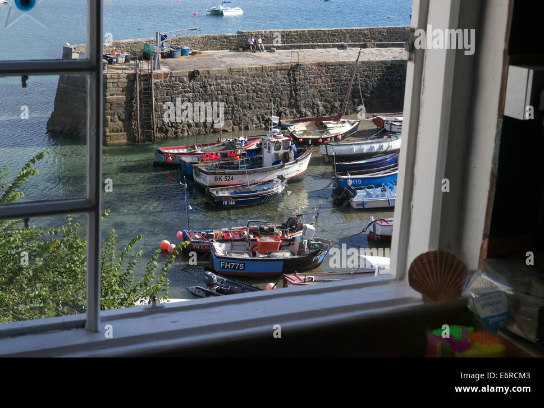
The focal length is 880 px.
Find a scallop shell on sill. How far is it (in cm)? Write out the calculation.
Position in the image: (437, 275)
Opposite edges: (409, 272), (461, 278)
Size in pixels = sqrt((461 - 409)**2 + (278 - 272)**2) = 52 px
Physical size ~ 11.5 cm
Depth = focal length * physical size / size in pixels = 880 * 11.5 / 52 = 194.6 cm
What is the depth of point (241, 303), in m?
1.92
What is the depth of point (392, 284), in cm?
193.7
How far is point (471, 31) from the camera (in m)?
1.91
